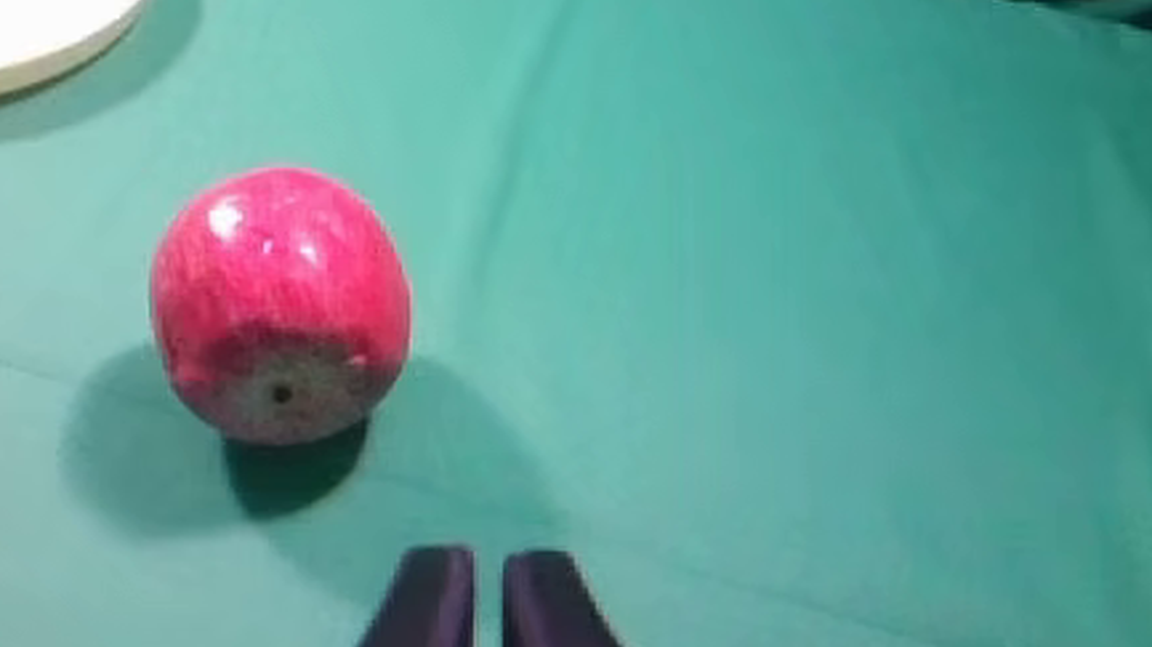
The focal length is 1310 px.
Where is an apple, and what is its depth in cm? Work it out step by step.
Location: (278, 307)
Edge pixels: (240, 176), (322, 438)
Apparent span = √((322 - 240)² + (438 - 176)²) = 275 px
Physical span ≈ 8.1 cm
Distance from the camera = focal length × physical span / apparent span = 1310 × 8.1 / 275 = 38.6 cm
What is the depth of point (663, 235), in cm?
49.3
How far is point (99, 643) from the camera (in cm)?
36.2
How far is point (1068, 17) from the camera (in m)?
0.62
